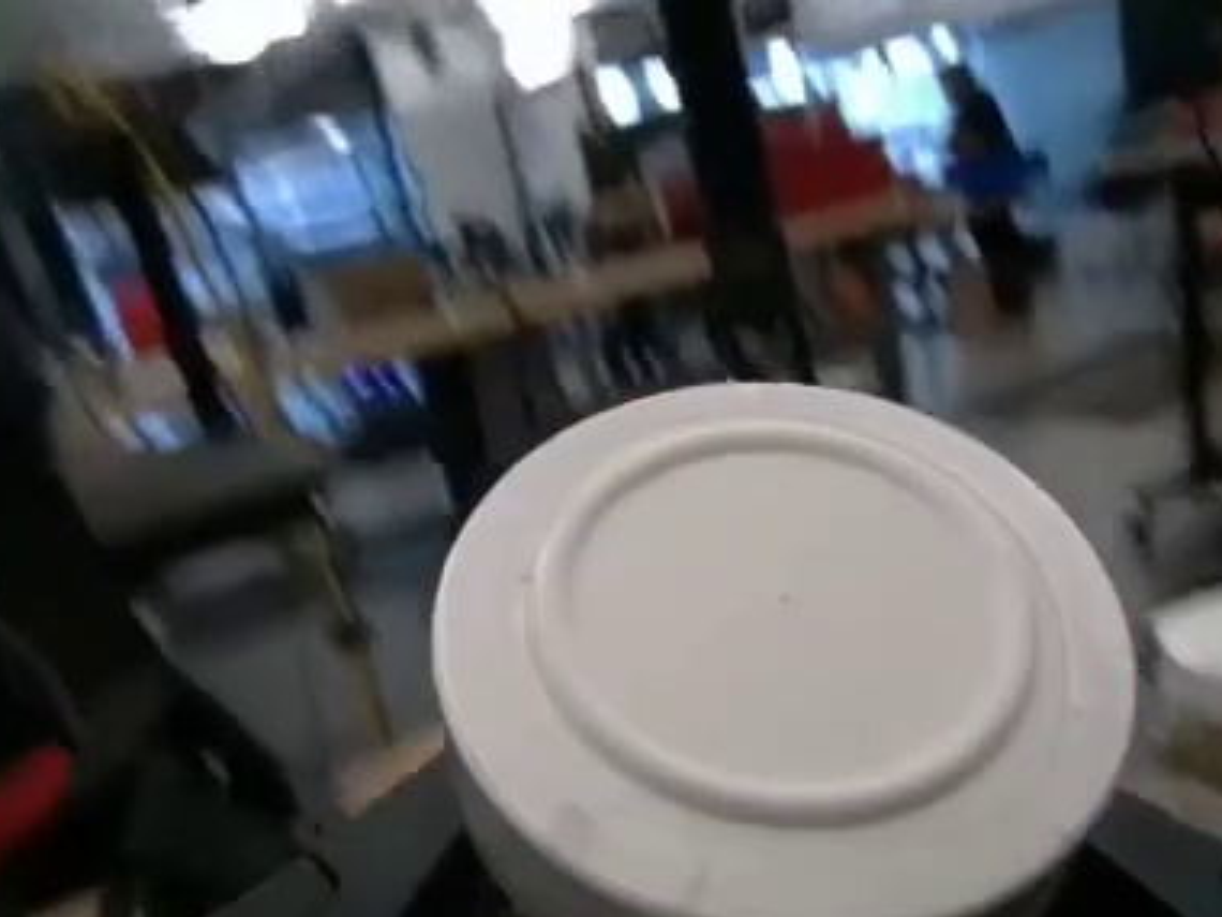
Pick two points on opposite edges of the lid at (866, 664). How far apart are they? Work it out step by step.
True span: about 4.7 cm
Edges: (435, 664), (1130, 664)
Apparent span = 1130 - 435 = 695 px
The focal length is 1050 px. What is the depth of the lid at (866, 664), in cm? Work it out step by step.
Distance = focal length * true span / apparent span = 1050 * 4.7 / 695 = 7.1 cm
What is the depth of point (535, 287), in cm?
285.0
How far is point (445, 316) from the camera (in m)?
2.810
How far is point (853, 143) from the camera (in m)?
3.194
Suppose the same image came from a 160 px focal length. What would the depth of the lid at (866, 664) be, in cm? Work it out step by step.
Distance = focal length * true span / apparent span = 160 * 4.7 / 695 = 1.1 cm
